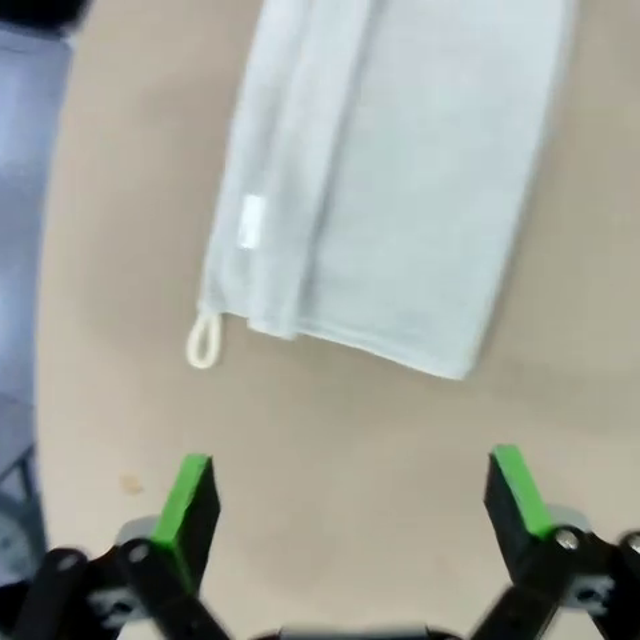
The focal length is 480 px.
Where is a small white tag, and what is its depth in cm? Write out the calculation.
Pixel: (254, 203)
Edges: (247, 249), (255, 195)
Size in pixels = √((255 - 247)² + (249 - 195)²) = 55 px
Physical size ≈ 3.2 cm
Depth = focal length · physical size / size in pixels = 480 · 3.2 / 55 = 27.9 cm
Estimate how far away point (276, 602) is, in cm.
34.7
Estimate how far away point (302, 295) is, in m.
0.283
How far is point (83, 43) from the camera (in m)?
0.262
